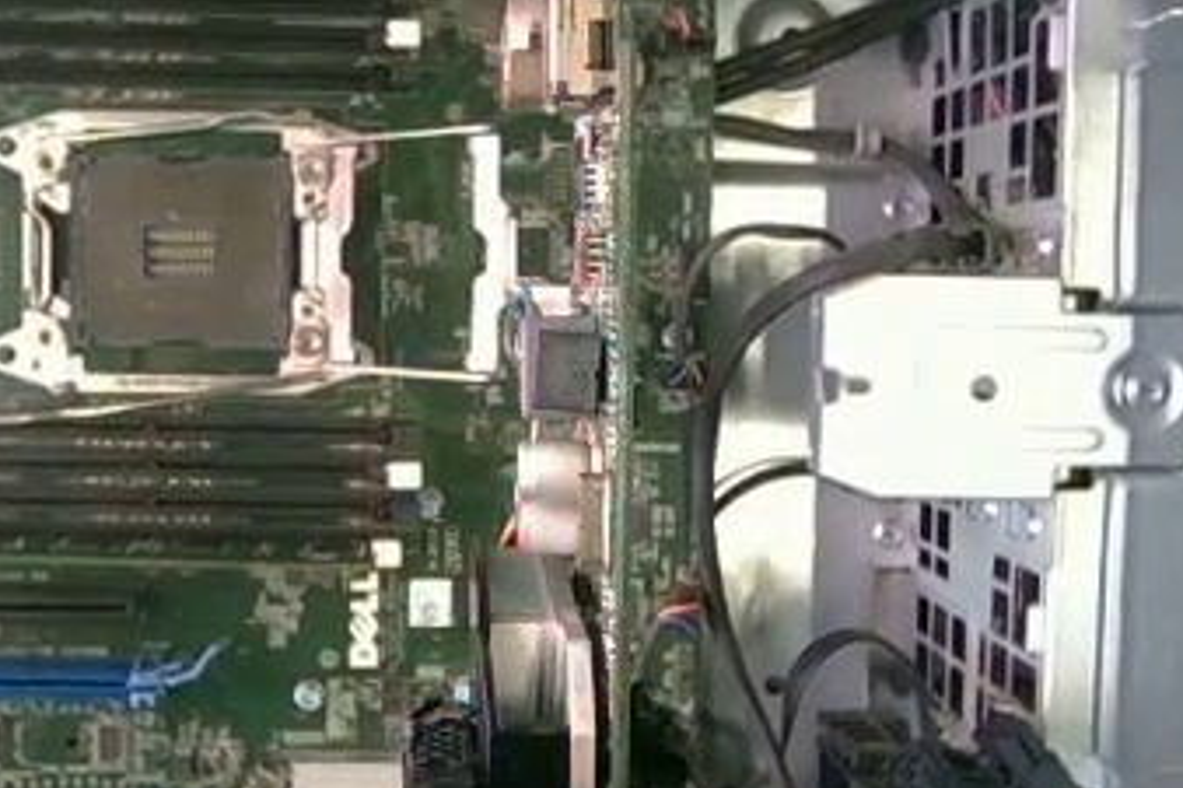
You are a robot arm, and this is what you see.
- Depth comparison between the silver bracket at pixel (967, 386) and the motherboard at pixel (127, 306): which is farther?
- The motherboard.
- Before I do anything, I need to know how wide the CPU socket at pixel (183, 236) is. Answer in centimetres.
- 8.6 cm.
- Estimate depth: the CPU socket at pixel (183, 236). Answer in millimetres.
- 369 mm.
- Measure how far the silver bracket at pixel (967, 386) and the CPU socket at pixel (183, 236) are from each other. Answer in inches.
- 8.0 in.
